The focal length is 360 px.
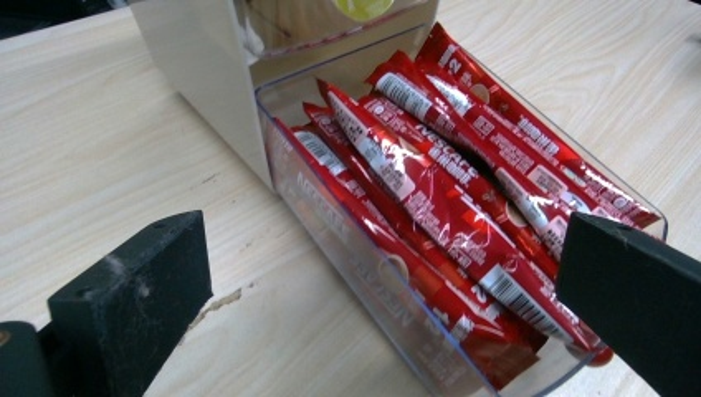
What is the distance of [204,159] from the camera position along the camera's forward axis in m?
0.247

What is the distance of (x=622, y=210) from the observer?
0.165m

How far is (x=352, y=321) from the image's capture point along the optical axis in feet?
0.612

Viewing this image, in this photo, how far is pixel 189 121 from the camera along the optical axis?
0.268 metres

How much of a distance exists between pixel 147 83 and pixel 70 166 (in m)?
0.093

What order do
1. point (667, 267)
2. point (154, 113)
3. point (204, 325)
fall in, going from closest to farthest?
point (667, 267) → point (204, 325) → point (154, 113)

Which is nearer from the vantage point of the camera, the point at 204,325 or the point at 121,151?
the point at 204,325

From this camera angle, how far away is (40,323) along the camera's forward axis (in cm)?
17.9

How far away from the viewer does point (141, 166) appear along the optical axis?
0.790 ft

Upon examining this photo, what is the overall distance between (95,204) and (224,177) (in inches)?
3.09

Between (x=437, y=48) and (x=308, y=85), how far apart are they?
82 millimetres

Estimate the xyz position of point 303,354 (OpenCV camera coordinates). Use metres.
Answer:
(-0.023, 0.077, 0.176)

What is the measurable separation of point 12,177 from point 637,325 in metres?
0.320

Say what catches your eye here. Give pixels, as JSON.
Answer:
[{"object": "clear drawer", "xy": [348, 240]}]

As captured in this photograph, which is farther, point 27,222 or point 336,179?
point 27,222

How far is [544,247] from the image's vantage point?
15.3 cm

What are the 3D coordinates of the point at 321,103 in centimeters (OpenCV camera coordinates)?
(-1.6, -5.2, 19.5)

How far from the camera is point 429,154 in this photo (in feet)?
0.566
